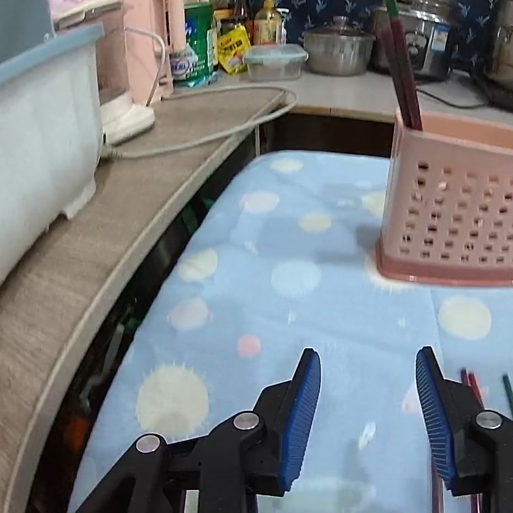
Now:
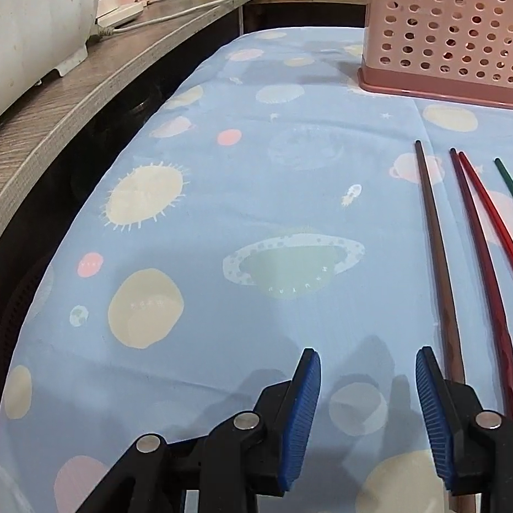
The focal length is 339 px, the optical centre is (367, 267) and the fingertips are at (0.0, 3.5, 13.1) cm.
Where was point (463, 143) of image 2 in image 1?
[475, 358]
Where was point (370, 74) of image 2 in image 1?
[389, 262]
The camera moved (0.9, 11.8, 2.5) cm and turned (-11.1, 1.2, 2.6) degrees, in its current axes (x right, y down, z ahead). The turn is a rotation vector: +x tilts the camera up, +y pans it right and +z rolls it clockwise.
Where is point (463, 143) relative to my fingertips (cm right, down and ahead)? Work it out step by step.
In image 1: (475, 358)
Lens distortion: too large to triangulate
Estimated depth ~ 25.5 cm
Right of the camera ~ 7.8 cm
Down from the camera ~ -10.1 cm
Offset = (right, down, depth) - fingertips = (7.8, -10.1, 25.5) - (0.0, 3.5, 13.1) = (7.8, -13.6, 12.4) cm
If I closed now, would that point be between the fingertips? no
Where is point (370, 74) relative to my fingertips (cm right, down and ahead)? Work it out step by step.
In image 1: (389, 262)
Lens distortion: too large to triangulate
Estimated depth ~ 28.8 cm
Right of the camera ~ 0.3 cm
Down from the camera ~ -18.5 cm
Offset = (right, down, depth) - fingertips = (0.3, -18.5, 28.8) - (0.0, 3.5, 13.1) = (0.3, -22.0, 15.7) cm
If I closed now, would that point be between the fingertips? no
